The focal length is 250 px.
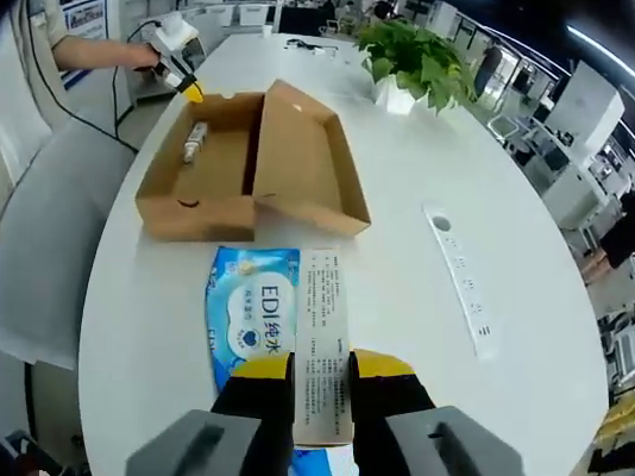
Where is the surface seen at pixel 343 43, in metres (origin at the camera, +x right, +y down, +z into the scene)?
(0.163, -1.301, 1.296)

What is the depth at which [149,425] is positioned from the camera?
175 mm

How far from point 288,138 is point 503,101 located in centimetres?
301.7

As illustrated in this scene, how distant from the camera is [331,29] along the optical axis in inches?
156.46

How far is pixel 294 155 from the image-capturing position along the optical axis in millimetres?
380

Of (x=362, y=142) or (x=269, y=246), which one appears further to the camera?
(x=362, y=142)

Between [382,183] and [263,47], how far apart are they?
1.089 m

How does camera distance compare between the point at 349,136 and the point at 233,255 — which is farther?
the point at 349,136

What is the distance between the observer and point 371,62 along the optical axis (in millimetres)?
574

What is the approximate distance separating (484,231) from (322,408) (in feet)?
1.649

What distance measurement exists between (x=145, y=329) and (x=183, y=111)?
36.9 centimetres

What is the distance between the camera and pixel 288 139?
0.390m

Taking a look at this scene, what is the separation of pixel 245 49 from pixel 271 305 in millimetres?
1236

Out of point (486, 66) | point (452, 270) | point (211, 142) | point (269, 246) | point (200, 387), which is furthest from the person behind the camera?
point (486, 66)

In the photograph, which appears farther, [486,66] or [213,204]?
[486,66]

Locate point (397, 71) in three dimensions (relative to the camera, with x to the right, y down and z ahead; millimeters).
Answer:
(209, -439, 531)

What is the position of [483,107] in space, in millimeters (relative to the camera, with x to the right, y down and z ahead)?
(2928, -2342, 3288)

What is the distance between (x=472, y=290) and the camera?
1.157ft

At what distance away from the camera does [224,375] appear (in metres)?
0.211

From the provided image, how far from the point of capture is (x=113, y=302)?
9.71 inches

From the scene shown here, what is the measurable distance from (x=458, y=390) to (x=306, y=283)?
292mm

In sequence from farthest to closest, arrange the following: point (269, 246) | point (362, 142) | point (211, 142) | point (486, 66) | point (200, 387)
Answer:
1. point (486, 66)
2. point (362, 142)
3. point (211, 142)
4. point (269, 246)
5. point (200, 387)

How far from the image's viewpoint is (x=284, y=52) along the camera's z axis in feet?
3.048
